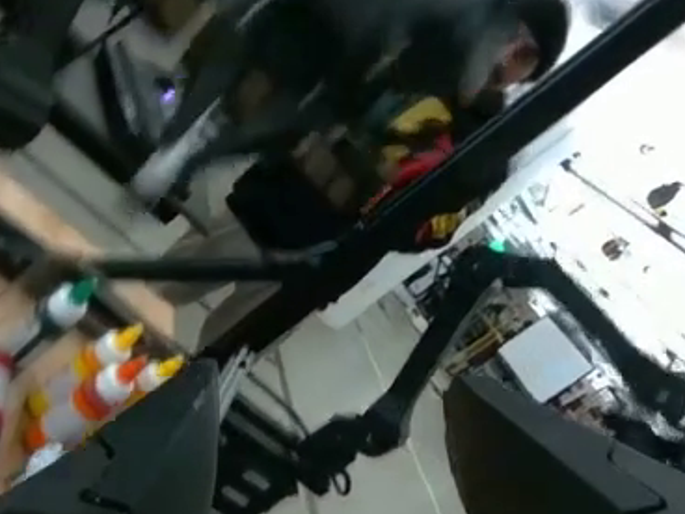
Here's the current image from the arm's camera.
**How far back from the lens is pixel (x=641, y=4)? No need to be exact.**
24 inches.

**Which of pixel (x=231, y=362) and pixel (x=54, y=36) is at the greater distance from the camera?**
Pixel (x=231, y=362).

**Is pixel (x=196, y=216) nearer the camera than pixel (x=650, y=205) is?**
Yes.

